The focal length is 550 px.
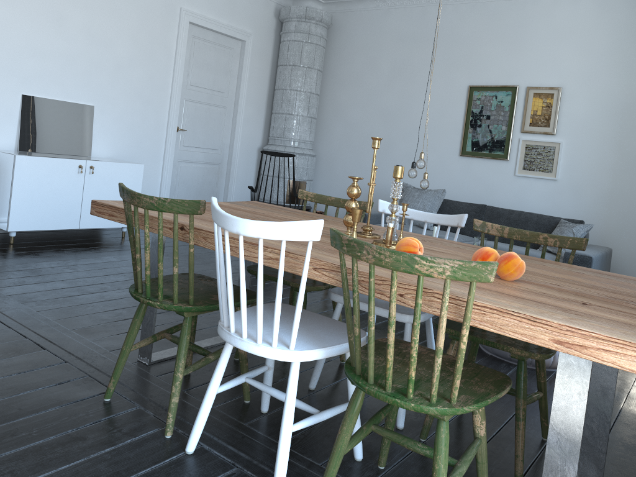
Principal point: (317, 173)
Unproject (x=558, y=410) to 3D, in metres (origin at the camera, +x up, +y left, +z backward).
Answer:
(-0.62, -0.63, -1.43)

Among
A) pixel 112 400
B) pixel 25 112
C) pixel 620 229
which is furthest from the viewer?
pixel 620 229

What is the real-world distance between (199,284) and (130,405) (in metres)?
0.50

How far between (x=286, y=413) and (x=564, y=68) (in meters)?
5.18

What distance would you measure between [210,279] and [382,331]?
1.42m

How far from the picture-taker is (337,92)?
7.37 m

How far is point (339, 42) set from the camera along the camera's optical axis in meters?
7.39

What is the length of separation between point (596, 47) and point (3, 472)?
5.82 m

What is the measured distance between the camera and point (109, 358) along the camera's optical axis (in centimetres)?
246

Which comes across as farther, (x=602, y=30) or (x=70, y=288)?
(x=602, y=30)

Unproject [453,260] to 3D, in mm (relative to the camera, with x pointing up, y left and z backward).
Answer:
(-203, -316, -1272)

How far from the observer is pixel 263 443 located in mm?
1905

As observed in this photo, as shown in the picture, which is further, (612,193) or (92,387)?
(612,193)

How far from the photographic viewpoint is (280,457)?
1585mm

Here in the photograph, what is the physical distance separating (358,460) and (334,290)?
0.70 meters

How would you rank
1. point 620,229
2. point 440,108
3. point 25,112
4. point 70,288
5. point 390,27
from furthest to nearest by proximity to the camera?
1. point 390,27
2. point 440,108
3. point 620,229
4. point 25,112
5. point 70,288

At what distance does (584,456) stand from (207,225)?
1569 millimetres

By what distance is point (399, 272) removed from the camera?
1551mm

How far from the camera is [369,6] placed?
23.4 feet

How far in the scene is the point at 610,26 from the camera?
5446 millimetres

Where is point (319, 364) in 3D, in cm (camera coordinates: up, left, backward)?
(-83, -1, -238)

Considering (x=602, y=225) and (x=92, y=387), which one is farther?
(x=602, y=225)

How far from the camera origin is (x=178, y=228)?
1968mm
